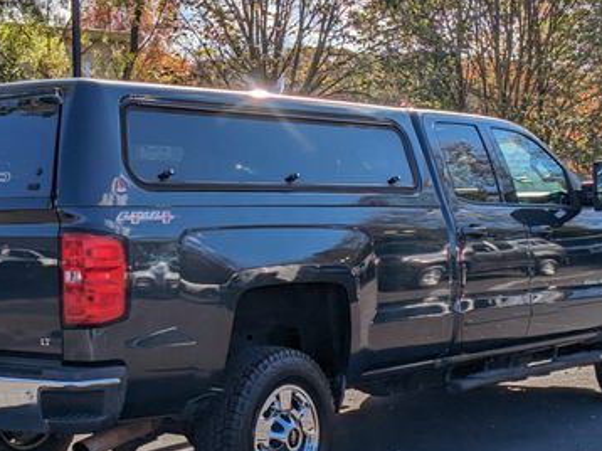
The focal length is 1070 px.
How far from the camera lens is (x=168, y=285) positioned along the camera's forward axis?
4551 millimetres

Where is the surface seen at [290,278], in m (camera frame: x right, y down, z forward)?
(-0.05, 0.25, 5.10)

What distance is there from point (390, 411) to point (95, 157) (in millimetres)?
3869

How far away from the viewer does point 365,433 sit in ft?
22.9

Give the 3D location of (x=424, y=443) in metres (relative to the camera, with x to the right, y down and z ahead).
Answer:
(0.77, 1.36, 6.70)

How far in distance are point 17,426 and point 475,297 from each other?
302 centimetres

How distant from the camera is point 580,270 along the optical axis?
7271 millimetres

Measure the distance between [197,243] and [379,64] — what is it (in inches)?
587

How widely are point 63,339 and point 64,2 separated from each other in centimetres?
1822

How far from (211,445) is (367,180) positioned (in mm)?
1771

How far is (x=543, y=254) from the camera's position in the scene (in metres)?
6.97

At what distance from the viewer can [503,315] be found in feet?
21.7

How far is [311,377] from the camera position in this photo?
206 inches

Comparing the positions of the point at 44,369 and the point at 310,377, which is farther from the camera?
the point at 310,377

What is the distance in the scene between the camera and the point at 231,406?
4.84 meters

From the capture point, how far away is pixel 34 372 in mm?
4312

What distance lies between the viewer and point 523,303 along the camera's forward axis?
6.77m

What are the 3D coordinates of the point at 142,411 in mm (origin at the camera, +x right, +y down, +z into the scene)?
(-686, 803, 4580)

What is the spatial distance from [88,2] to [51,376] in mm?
18986

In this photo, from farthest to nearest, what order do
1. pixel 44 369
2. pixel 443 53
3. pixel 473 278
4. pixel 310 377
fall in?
pixel 443 53, pixel 473 278, pixel 310 377, pixel 44 369

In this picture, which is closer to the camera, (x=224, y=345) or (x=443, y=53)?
(x=224, y=345)

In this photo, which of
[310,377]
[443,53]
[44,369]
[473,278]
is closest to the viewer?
[44,369]
